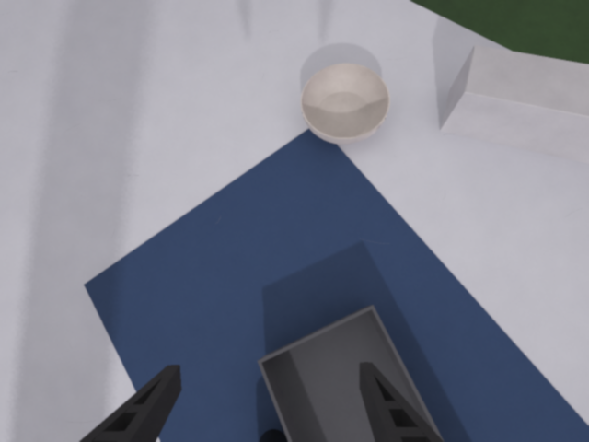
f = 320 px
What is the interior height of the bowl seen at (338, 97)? 25 mm
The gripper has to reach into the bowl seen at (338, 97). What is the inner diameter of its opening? 86 mm
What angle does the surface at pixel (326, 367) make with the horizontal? 0 deg
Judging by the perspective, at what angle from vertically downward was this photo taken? 17 deg
